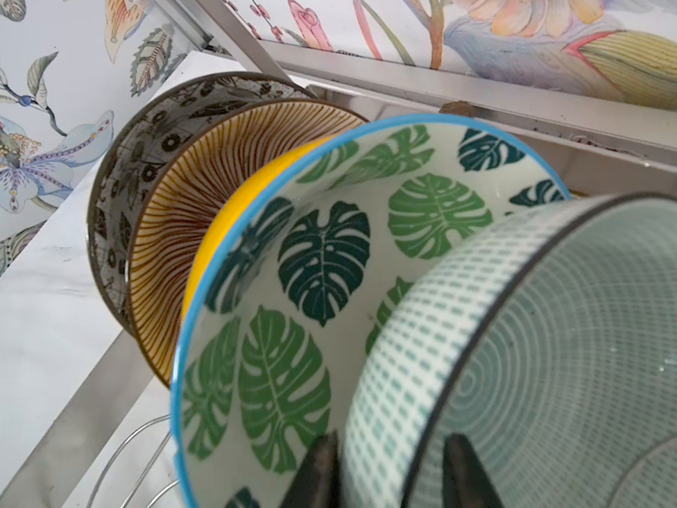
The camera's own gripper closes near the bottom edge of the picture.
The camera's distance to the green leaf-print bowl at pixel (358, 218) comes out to 15.2 cm.
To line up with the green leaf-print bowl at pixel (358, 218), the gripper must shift left.
